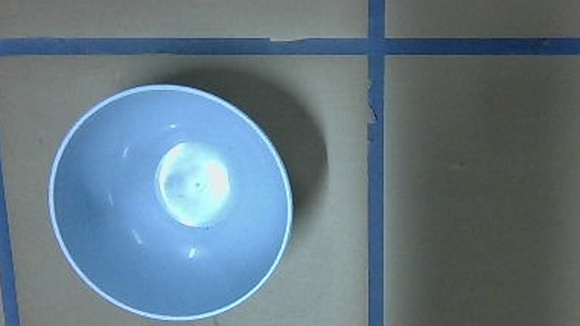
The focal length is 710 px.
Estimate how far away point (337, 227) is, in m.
0.45
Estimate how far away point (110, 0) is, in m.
0.42
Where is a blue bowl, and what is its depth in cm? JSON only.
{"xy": [174, 210], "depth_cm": 44.8}
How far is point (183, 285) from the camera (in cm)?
42.9
